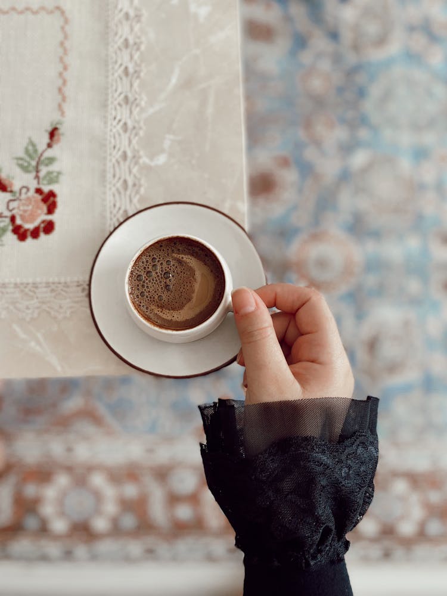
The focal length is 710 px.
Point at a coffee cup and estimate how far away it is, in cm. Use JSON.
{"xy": [177, 288], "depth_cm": 45.8}
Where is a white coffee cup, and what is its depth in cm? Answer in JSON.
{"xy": [196, 329], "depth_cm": 44.1}
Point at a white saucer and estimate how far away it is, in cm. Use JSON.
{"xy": [114, 289], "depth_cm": 47.1}
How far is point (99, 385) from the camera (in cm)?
54.1
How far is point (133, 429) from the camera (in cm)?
53.8
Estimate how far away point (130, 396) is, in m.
0.539
